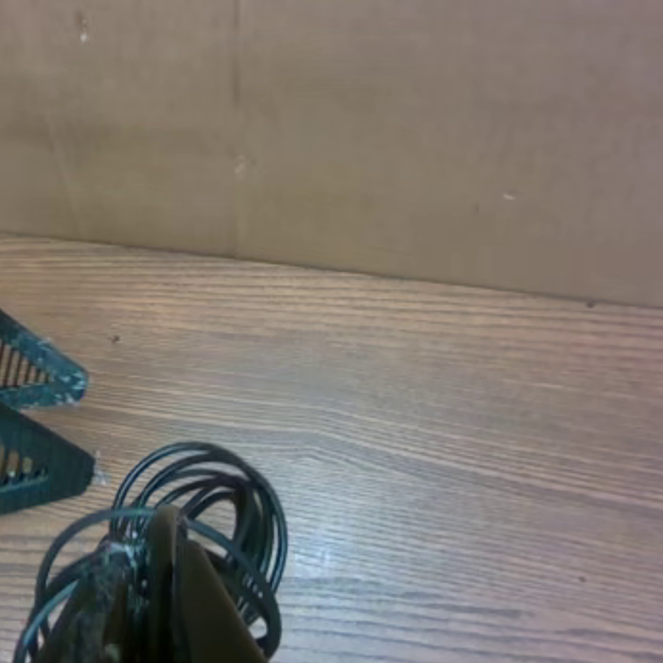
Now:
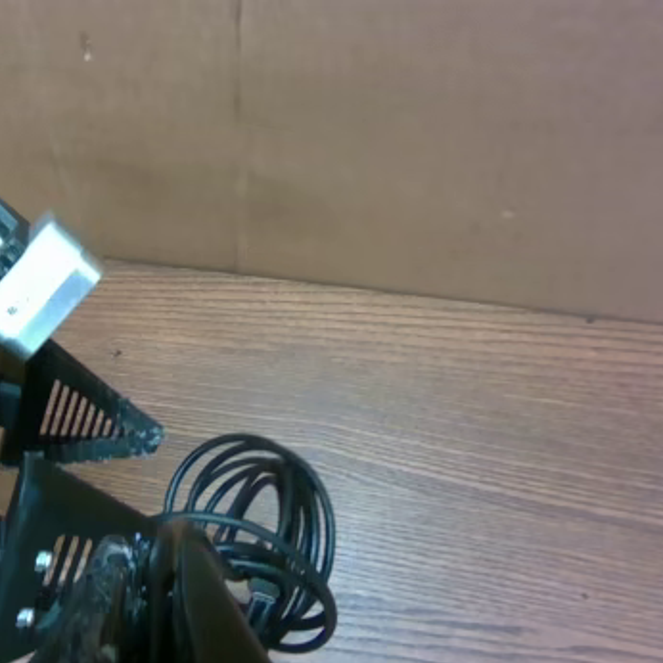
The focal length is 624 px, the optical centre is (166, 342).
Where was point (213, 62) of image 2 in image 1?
[211, 41]
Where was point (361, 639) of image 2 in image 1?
[359, 622]
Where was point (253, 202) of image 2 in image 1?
[252, 185]
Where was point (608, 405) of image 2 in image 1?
[608, 389]
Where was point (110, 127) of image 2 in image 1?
[106, 109]
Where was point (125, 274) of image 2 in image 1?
[122, 260]
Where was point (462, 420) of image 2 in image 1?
[461, 405]
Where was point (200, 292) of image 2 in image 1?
[198, 277]
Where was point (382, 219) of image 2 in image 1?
[382, 202]
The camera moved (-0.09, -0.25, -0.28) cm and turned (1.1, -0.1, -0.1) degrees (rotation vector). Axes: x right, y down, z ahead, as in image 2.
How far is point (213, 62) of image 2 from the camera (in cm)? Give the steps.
Same point in image 1: (211, 41)
Lens distortion: small
With the camera's turn undone = (211, 41) rotated by (-1.1, 0.1, 0.1) degrees = (212, 56)
Disparity in y = 56 - 62 = -6 px, too small to triangulate
Estimated depth ~ 38.4 cm
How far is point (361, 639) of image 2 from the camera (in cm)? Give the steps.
Same point in image 1: (359, 622)
Lens distortion: small
With the camera's turn undone = (359, 622) rotated by (-1.1, 0.1, 0.1) degrees = (361, 637)
Disparity in y = 637 - 639 = -2 px, too small to triangulate
Estimated depth ~ 42.6 cm
